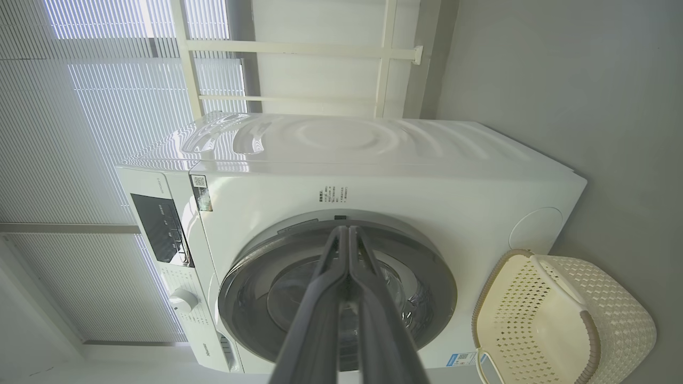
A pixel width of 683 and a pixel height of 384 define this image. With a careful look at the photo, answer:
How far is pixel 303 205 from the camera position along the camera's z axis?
42.8cm

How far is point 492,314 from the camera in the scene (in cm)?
56.2

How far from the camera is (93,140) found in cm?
119.6

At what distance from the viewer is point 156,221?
0.445 metres

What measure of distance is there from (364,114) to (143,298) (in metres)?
1.798

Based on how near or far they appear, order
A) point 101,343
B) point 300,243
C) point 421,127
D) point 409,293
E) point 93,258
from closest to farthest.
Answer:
point 300,243, point 409,293, point 421,127, point 93,258, point 101,343

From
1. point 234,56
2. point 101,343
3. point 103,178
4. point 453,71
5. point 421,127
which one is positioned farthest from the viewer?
point 101,343

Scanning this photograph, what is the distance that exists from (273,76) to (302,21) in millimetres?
239

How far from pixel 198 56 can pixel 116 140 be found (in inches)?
23.54

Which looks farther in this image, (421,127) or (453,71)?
(453,71)

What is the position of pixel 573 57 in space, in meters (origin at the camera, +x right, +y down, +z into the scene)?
(0.450, -0.257, 0.474)

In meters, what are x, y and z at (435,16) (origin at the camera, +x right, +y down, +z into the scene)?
(0.342, -0.619, 0.899)

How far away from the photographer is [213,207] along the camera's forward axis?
1.394 feet

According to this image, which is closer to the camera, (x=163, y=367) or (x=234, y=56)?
(x=234, y=56)

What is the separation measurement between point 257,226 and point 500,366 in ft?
1.839

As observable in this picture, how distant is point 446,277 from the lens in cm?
45.2

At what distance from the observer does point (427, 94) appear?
1.005 meters

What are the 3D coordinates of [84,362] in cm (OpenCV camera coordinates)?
(-179.0, 121.1, 172.0)

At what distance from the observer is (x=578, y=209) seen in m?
0.466

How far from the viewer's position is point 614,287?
1.209 ft

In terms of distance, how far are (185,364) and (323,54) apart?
208.8 cm

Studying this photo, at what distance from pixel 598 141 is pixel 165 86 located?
4.705 ft

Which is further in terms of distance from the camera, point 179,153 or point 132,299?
point 132,299
